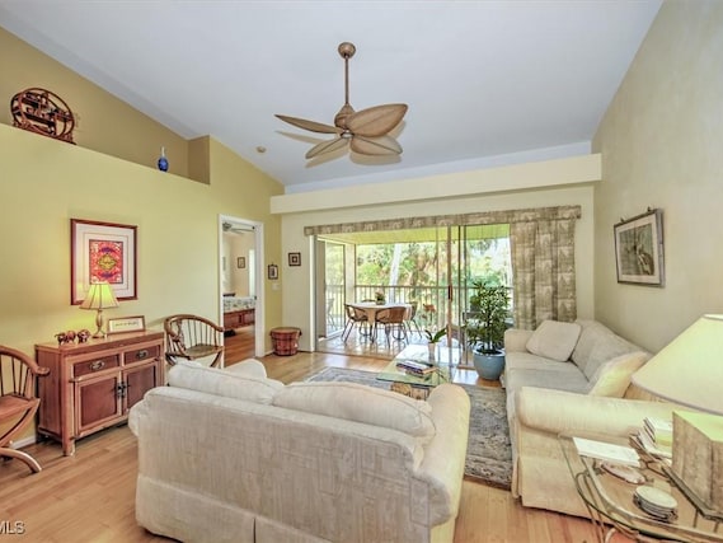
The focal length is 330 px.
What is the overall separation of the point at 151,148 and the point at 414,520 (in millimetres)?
4626

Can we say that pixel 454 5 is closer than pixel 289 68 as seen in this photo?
Yes

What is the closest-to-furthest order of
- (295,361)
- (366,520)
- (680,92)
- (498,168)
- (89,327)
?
(366,520)
(680,92)
(89,327)
(498,168)
(295,361)

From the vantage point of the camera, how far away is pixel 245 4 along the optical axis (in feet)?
7.99

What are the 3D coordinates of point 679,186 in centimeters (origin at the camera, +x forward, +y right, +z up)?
(219, 197, 53)

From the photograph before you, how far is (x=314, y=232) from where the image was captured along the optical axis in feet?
18.2

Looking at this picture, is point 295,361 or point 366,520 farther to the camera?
point 295,361

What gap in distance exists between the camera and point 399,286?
7.59 m

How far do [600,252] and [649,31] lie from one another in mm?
2191

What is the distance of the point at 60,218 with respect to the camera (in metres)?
2.76

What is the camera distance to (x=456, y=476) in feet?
4.26

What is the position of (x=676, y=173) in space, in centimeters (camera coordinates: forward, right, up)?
(221, 197, 61)

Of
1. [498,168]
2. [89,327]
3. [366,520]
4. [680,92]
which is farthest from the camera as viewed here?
[498,168]

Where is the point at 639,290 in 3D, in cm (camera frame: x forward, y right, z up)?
(282, 223, -15)

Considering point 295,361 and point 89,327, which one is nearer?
point 89,327

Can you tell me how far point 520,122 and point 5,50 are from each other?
494cm

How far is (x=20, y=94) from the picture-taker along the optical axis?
255 centimetres

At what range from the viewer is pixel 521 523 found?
1858 mm

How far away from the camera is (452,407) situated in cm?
165

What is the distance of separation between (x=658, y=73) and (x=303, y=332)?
505cm

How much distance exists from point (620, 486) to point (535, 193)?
3.77 meters

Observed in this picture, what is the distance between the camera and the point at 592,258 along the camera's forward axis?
4.24 m

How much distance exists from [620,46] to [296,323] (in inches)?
200
